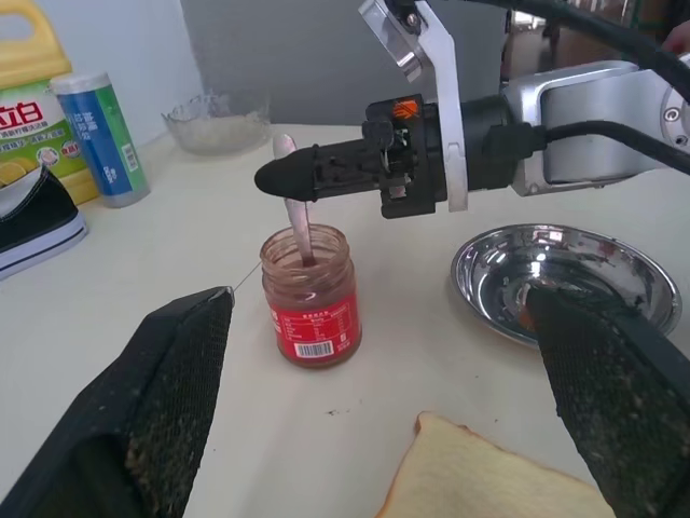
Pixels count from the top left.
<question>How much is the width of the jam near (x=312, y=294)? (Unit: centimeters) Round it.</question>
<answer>5 centimeters or so.</answer>
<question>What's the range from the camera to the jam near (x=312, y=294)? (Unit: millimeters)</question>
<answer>237 millimeters, roughly.</answer>
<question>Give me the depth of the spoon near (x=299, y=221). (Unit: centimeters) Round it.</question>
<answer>Somewhere near 23 centimeters.</answer>
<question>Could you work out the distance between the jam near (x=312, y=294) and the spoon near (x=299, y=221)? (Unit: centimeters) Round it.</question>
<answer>About 4 centimeters, straight-line.</answer>
